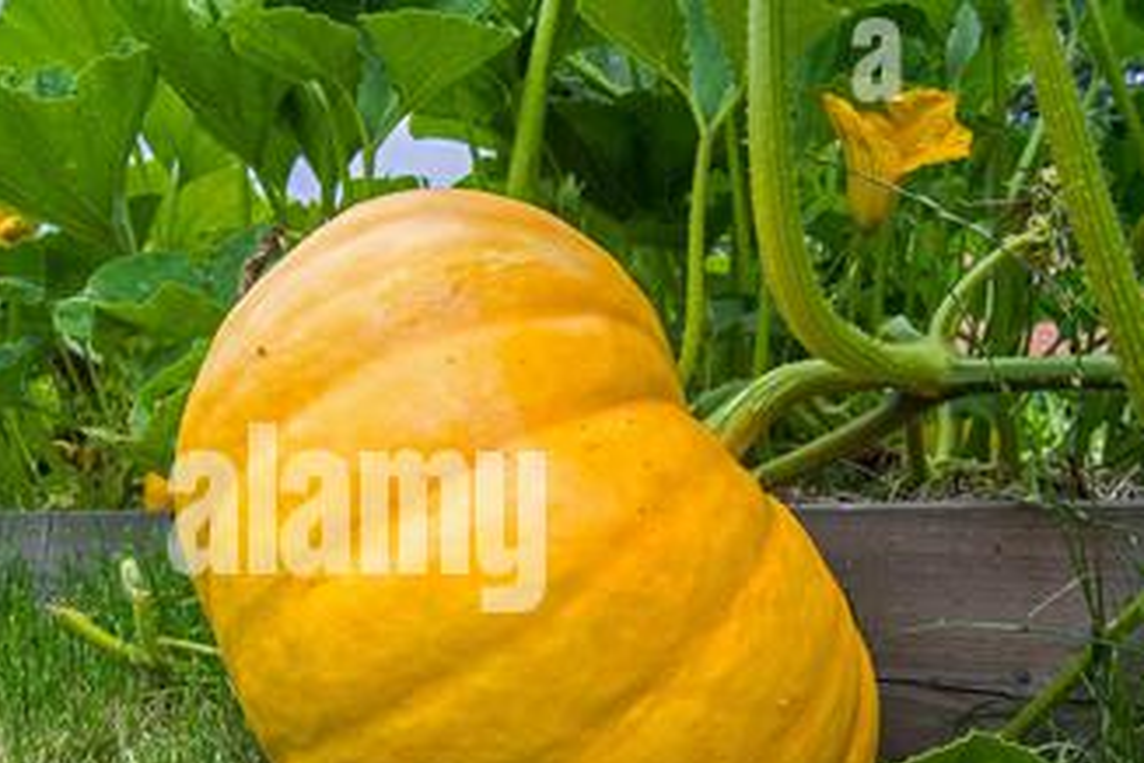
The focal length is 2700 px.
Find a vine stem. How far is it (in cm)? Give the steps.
Location: (949, 386)
Edges: (708, 421), (1117, 365)
Size in pixels = √((1117 - 708)² + (421 - 365)²) = 413 px
Real size ≈ 32.0 cm
Distance = focal length · real size / size in pixels = 2700 · 32.0 / 413 = 209.2 cm
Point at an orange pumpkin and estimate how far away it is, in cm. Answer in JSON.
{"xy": [631, 558], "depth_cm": 186.9}
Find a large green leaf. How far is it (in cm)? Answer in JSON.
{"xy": [19, 138], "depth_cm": 275.3}
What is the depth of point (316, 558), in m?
1.924
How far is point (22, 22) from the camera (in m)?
3.193
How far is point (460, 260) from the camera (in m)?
1.968
